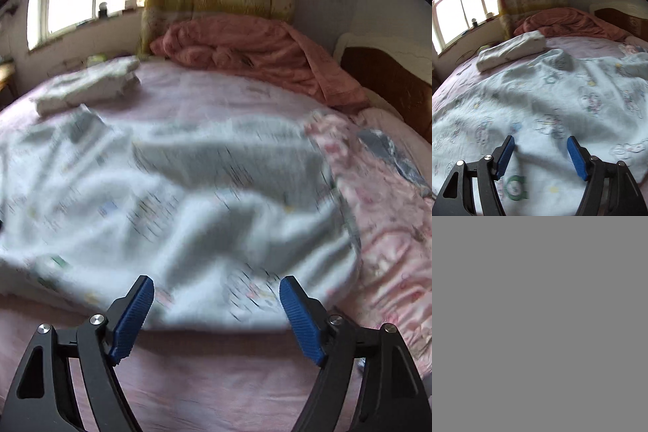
**I need to know which of the pants near (157, 206) and the bed near (183, 381) is farther from the camera.**
the pants

**What distance is the spot at pixel (151, 188) from the camera at in inches? Round it.**
7 inches

**Tell me how far it is between the bed near (183, 381) and the pants near (157, 206). Give it in inches. Round it.**
6 inches

